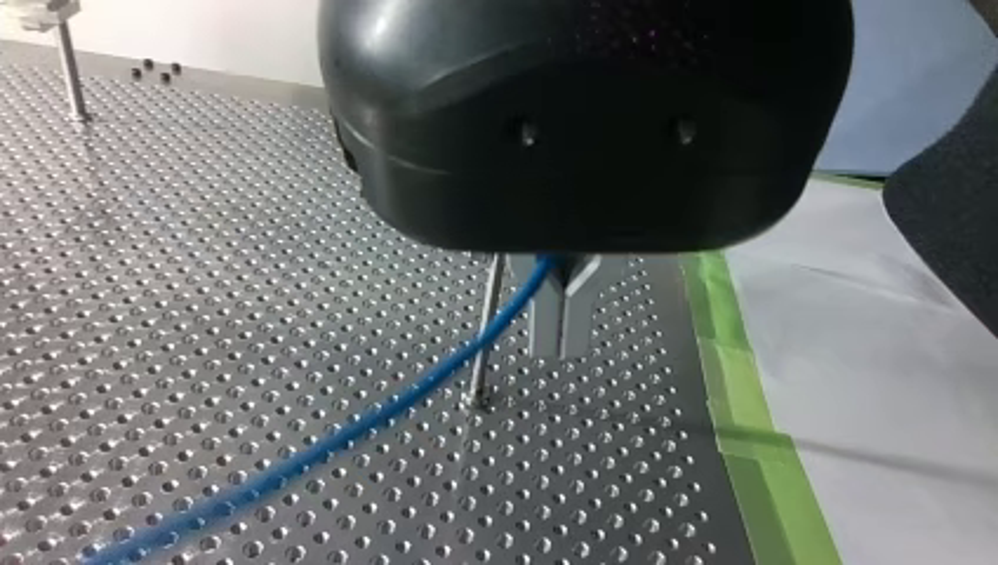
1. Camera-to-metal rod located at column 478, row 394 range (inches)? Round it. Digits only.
17
